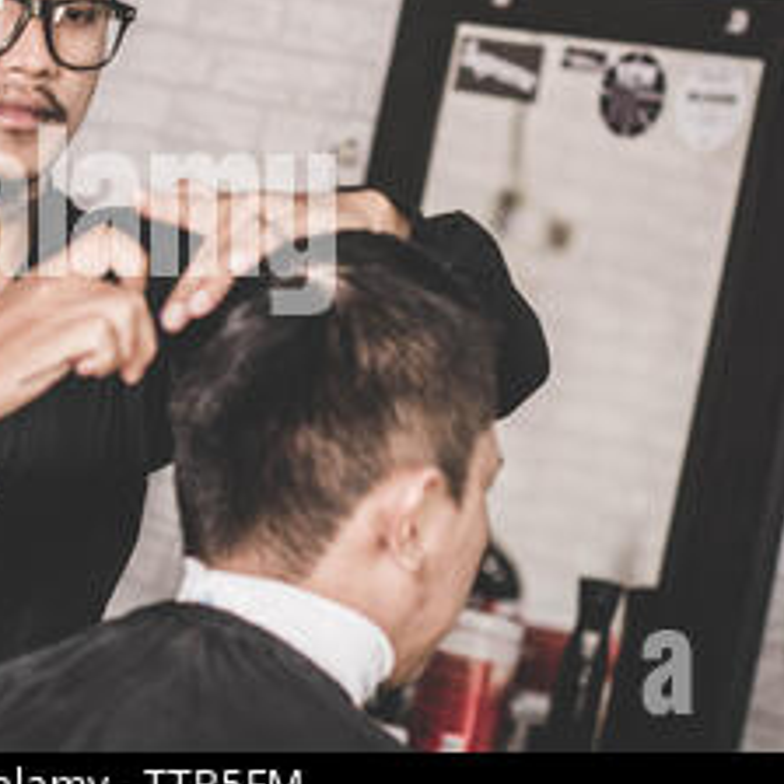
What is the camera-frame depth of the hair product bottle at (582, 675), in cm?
297.9
